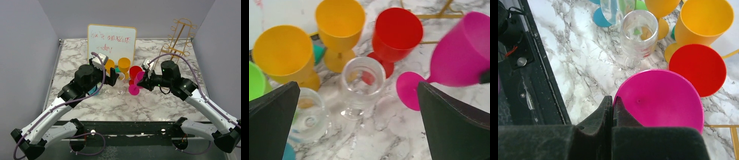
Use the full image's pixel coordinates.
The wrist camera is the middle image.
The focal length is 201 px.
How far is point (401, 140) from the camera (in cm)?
41.6
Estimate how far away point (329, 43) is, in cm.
33.6
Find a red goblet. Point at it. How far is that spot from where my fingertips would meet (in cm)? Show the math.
Where the fingertips would meet: at (357, 85), depth ~ 14.9 cm
Red goblet: at (397, 33), depth ~ 38.8 cm
Forward = object depth - fingertip depth = 38.8 - 14.9 = 23.9 cm
Right of the fingertips ~ 6.5 cm
Down from the fingertips ~ -7.2 cm
Distance = sqrt(forward**2 + right**2 + down**2) = sqrt(23.9**2 + 6.5**2 + (-7.2)**2) = 25.8 cm
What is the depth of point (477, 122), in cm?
7.2
